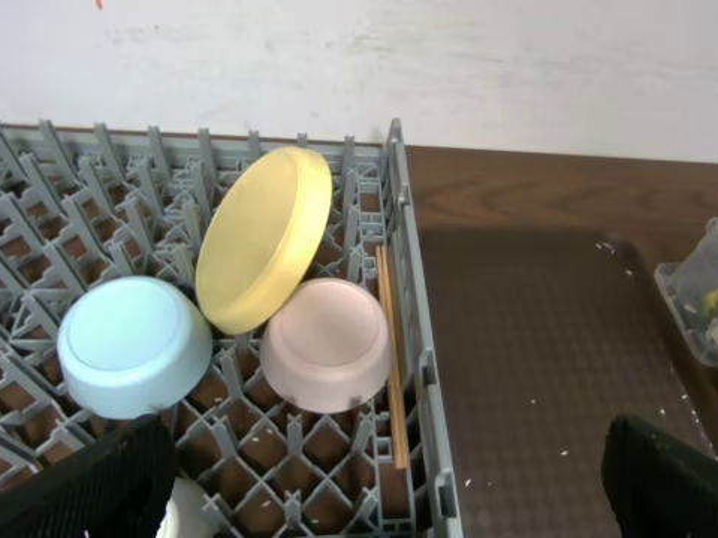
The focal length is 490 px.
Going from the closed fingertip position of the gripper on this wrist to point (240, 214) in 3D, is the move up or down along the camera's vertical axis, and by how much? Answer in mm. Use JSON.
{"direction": "up", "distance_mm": 84}

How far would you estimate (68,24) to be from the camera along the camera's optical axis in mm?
542

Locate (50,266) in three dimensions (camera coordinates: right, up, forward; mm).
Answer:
(-312, 2, 505)

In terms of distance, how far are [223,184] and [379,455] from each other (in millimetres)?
367

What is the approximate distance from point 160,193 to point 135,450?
20.94 inches

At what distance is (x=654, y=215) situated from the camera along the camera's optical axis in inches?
25.75

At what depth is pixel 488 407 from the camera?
0.47 metres

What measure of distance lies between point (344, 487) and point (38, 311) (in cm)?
29.5

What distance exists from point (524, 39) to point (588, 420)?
43.9 cm

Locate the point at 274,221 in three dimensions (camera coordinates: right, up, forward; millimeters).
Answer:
(-68, 38, 400)

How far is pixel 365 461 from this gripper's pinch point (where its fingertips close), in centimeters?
35.4

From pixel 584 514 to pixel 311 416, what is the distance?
10.14 inches

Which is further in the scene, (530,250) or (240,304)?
(530,250)

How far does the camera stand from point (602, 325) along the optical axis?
53.7 centimetres

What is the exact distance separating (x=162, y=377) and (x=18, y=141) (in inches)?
15.52

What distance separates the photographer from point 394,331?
0.49 metres

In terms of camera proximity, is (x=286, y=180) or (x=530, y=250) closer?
(x=286, y=180)

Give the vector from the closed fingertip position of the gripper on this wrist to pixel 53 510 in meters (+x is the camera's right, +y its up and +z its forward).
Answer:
(-0.043, 0.003, -0.031)

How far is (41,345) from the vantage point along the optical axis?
455 mm

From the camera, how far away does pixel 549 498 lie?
423mm

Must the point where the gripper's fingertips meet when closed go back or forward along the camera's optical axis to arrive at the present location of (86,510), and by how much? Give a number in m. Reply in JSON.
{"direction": "back", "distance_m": 0.024}

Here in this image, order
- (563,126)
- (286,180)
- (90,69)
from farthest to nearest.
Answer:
(563,126) → (90,69) → (286,180)

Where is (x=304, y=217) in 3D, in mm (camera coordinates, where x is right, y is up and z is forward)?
(-41, 39, 376)

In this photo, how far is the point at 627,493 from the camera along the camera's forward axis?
0.08 meters

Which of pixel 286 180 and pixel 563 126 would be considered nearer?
pixel 286 180

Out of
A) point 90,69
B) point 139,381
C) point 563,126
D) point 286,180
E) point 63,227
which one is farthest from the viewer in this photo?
point 563,126

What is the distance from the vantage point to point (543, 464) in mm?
440
